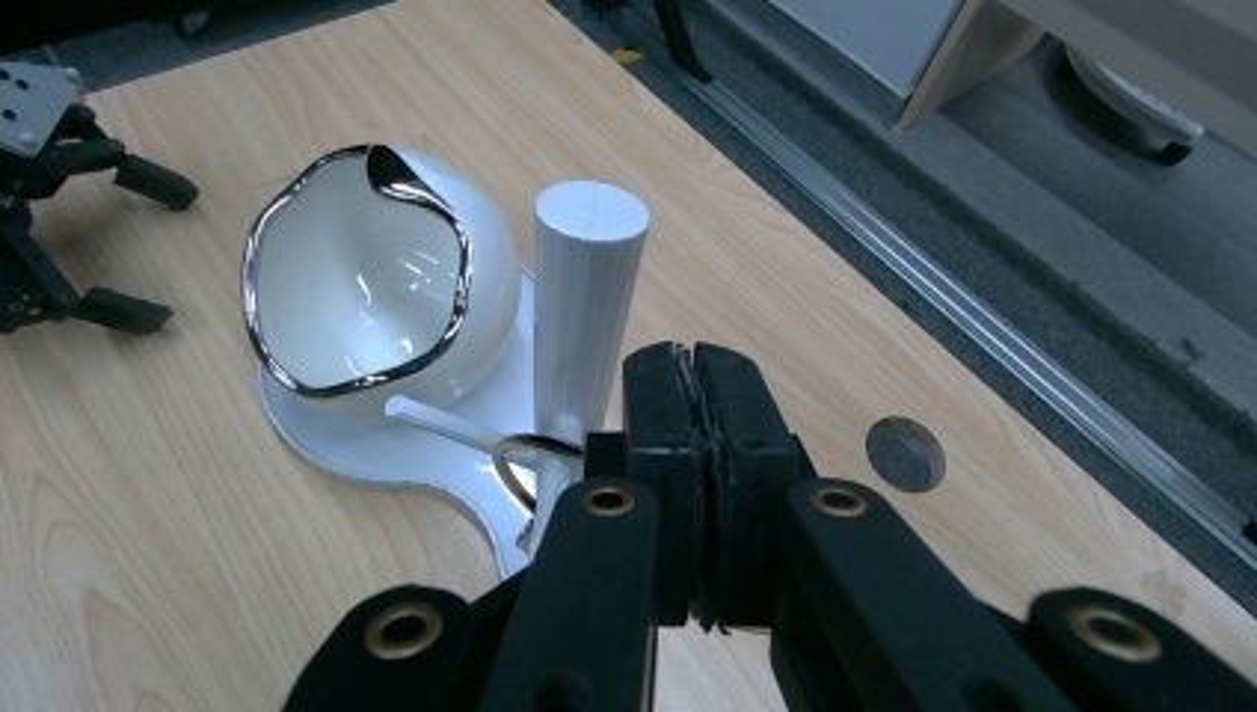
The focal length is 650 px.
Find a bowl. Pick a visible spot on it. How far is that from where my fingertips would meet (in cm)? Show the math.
Where the fingertips would meet: pixel (678, 393), depth: about 11.2 cm
Bowl: pixel (380, 259), depth: about 35.6 cm
Ahead = object depth - fingertip depth = 35.6 - 11.2 = 24.4 cm
Right of the fingertips: about -14.5 cm
Down from the fingertips: about -6.0 cm
Straight-line distance = sqrt(ahead^2 + right^2 + down^2) = sqrt(24.4^2 + (-14.5)^2 + (-6.0)^2) = 29.0 cm
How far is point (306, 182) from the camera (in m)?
0.32
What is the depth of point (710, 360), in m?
0.11
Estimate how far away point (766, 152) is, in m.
1.41
